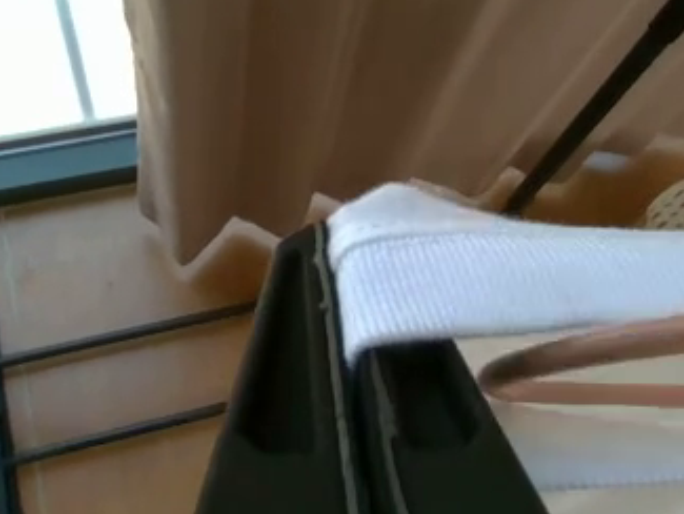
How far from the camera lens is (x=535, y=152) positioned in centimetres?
129.0

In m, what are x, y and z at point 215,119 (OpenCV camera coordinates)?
(-0.178, -0.192, 0.955)

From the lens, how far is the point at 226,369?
1192 millimetres

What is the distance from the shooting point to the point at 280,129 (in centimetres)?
102.2

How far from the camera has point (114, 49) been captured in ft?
3.809

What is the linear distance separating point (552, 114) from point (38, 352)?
953 millimetres

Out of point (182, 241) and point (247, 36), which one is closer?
point (247, 36)

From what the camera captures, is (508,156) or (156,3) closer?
(156,3)

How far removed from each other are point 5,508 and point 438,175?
93.8cm

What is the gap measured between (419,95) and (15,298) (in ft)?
2.540

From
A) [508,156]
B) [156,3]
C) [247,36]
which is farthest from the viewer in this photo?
[508,156]

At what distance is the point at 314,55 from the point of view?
87.5 cm

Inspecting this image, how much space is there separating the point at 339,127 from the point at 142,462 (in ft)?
2.070

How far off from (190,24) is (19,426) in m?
0.724

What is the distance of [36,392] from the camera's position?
1.116 meters

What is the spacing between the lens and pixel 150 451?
3.638 feet

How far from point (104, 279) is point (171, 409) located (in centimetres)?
27.5

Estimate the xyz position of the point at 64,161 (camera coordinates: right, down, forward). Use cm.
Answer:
(-52.4, -18.1, 126.2)

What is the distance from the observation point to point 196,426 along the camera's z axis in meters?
1.141

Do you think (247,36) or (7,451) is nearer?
(247,36)

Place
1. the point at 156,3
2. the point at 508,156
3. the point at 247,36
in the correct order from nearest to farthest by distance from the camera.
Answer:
the point at 156,3 → the point at 247,36 → the point at 508,156

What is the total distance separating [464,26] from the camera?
873mm

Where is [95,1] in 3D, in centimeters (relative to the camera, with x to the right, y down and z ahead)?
(-38.8, -40.3, 106.4)
